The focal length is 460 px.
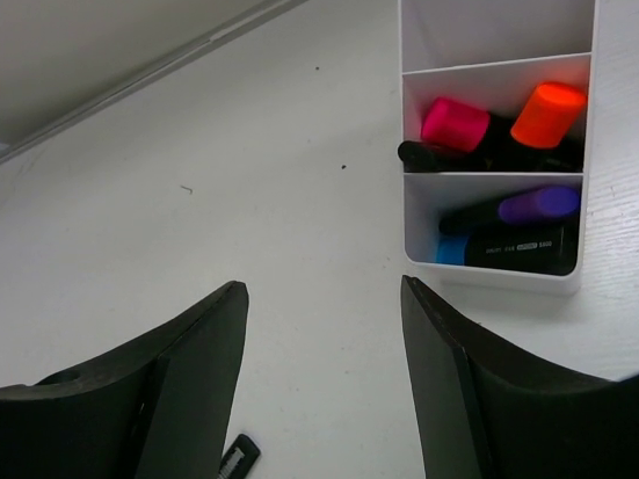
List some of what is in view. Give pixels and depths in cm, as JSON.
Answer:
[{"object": "pink marker", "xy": [454, 124], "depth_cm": 26.0}, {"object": "purple marker", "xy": [535, 204], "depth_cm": 22.1}, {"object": "white container", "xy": [500, 276], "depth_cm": 24.9}]

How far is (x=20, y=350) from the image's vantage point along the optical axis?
1.845ft

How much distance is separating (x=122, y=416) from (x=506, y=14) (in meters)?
0.267

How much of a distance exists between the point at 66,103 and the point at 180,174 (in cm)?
30.6

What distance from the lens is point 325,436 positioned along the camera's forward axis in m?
0.341

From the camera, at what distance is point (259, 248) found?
16.36 inches

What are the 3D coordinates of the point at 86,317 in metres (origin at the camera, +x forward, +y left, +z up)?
(0.516, 0.257, -0.085)

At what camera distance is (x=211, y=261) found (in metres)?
0.442

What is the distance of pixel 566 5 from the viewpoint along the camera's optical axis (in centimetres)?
22.7

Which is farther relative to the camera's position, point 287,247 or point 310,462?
point 287,247

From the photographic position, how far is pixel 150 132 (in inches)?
21.38

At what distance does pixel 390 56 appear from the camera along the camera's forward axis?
1.296 feet

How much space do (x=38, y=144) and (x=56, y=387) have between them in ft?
2.375

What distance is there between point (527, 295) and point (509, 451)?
26.2 cm

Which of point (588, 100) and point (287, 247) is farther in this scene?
point (287, 247)

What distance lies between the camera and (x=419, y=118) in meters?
0.267

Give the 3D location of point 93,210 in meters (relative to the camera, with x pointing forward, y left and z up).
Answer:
(0.561, 0.272, 0.035)
